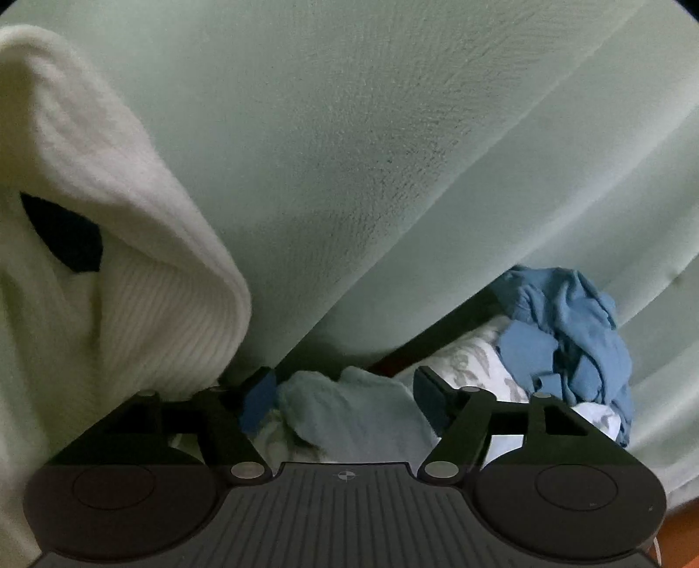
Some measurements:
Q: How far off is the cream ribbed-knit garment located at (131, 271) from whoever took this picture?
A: around 8.6 cm
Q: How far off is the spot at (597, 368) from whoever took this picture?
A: around 30.9 cm
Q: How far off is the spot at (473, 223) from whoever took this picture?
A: around 18.1 cm
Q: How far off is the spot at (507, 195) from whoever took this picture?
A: around 16.6 cm
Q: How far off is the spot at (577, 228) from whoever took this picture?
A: around 42.2 cm
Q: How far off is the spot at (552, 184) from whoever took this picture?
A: around 16.0 cm
